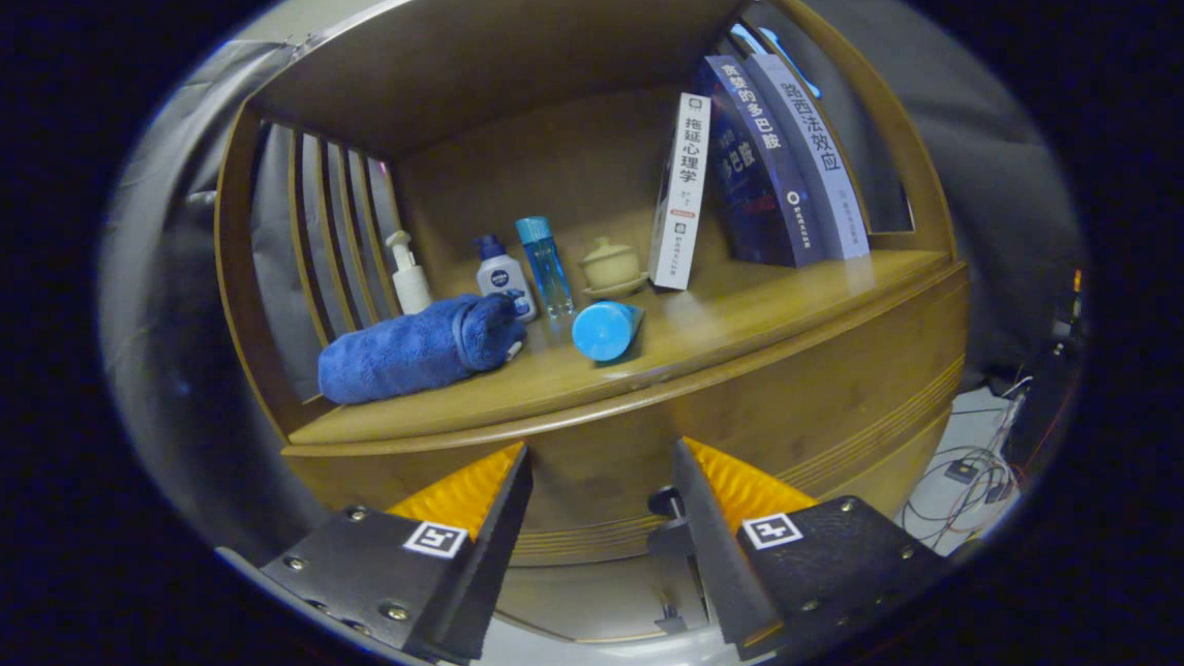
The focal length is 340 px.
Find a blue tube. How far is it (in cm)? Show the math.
Location: (607, 330)
Edge pixels: (574, 320), (635, 341)
Span in pixels = sqrt((635 - 574)^2 + (341 - 320)^2) = 65 px
True span ≈ 3.4 cm
Depth = focal length * true span / span in pixels = 340 * 3.4 / 65 = 17.8 cm
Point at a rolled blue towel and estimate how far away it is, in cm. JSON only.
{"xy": [413, 349], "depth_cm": 20.8}
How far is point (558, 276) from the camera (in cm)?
41.4
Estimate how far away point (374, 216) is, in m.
0.38
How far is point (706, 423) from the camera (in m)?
0.14
